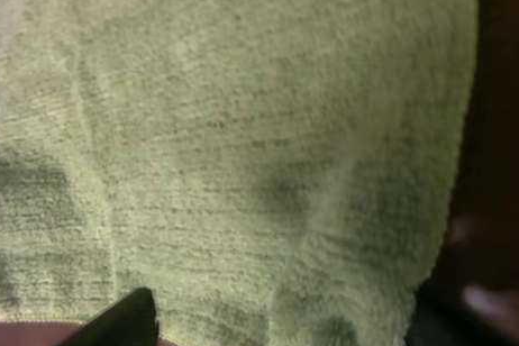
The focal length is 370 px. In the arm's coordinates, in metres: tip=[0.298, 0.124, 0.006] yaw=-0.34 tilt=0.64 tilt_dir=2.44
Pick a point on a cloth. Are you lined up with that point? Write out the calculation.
Cloth: pixel (190, 130)
Where the gripper would land if it went straight down: (299, 291)
Offset right in the picture ≈ -0.047 m
Offset up in the picture ≈ 0.044 m
Picture right, in the arm's axes = (cos(yaw), sin(yaw)) = (cos(-0.34), sin(-0.34)) = (0.943, -0.333)
Picture up, in the arm's axes = (-sin(yaw), cos(yaw)) = (0.333, 0.943)
Move = offset right × picture right + offset up × picture up = -0.047 × (0.943, -0.333) + 0.044 × (0.333, 0.943) = (-0.030, 0.057) m
Goal = tip + move = (0.298, 0.124) + (-0.030, 0.057) = (0.268, 0.181) m
Distance to move = √((-0.030)² + 0.057²) = 0.064 m
Lined up (within 0.02 m)? 0.064 ≥ 0.02, so no
